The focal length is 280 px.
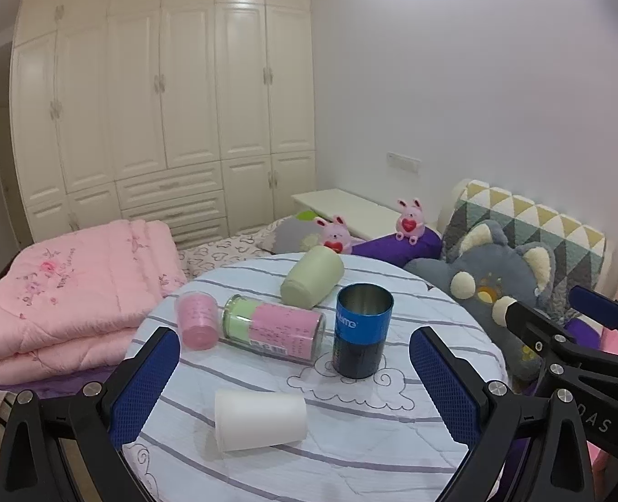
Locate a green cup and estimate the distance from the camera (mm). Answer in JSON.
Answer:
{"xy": [311, 278], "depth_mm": 443}

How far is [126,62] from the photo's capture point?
1235 millimetres

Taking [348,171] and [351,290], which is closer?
[351,290]

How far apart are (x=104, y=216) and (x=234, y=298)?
71.31 inches

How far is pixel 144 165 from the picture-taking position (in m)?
1.613

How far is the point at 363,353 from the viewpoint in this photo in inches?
11.92

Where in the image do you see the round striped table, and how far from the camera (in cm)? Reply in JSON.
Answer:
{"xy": [344, 472], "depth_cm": 21.1}

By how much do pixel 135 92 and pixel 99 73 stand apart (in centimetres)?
32.3

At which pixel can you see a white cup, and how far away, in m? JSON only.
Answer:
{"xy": [259, 420], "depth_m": 0.214}

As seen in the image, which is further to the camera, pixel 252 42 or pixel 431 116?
pixel 252 42

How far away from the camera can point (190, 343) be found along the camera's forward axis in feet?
1.160

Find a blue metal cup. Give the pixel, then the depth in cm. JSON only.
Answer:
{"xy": [363, 330], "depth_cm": 28.8}

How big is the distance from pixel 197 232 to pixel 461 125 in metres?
1.857

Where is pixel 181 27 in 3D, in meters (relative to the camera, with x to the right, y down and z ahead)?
(-0.846, -1.542, 1.316)

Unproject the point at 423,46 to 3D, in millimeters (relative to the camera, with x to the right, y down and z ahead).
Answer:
(610, -1042, 1068)

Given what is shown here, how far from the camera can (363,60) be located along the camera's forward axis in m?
1.459

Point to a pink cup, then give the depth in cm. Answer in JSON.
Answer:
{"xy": [198, 320], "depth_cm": 35.3}

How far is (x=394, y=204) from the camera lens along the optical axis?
162.8cm

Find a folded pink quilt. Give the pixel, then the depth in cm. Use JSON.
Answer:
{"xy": [67, 286], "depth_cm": 72.3}

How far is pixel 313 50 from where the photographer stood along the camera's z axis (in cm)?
183.7

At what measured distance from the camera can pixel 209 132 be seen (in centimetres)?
175.9

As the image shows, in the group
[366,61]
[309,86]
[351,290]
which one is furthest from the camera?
[309,86]

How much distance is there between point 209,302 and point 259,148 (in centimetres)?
183.6
